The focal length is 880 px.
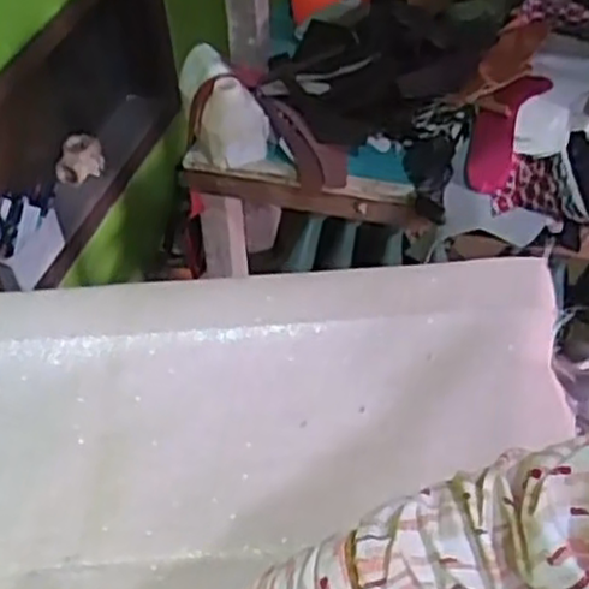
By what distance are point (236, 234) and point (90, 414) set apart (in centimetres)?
55.7

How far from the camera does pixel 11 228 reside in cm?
141.9

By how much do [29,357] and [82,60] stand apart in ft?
3.583

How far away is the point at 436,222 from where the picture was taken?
3.236 ft

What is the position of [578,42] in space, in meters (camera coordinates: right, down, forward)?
(0.364, -0.322, 1.119)

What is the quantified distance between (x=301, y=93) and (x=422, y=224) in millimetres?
236

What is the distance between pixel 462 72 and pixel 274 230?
0.503m

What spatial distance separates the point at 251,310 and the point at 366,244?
68.8cm

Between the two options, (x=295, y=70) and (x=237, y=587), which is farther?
(x=295, y=70)

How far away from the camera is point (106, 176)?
1644mm

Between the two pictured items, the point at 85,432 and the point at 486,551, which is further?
the point at 85,432

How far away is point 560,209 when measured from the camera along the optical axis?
933 mm

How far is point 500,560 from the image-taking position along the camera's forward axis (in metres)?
0.351

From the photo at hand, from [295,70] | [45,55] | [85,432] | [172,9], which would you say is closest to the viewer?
[85,432]

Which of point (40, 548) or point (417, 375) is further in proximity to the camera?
point (417, 375)

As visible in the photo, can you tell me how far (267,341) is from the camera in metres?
0.685

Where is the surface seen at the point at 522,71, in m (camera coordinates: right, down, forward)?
(0.264, -0.259, 1.016)

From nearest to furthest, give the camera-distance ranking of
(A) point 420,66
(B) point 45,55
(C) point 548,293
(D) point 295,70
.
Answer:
(C) point 548,293, (A) point 420,66, (D) point 295,70, (B) point 45,55

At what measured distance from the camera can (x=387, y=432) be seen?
2.150 ft

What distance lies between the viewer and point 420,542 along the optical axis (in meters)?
0.370

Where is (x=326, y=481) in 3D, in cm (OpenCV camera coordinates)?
(2.3, 13.3, 63.0)

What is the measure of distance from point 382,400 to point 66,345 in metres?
0.250

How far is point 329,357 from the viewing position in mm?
680
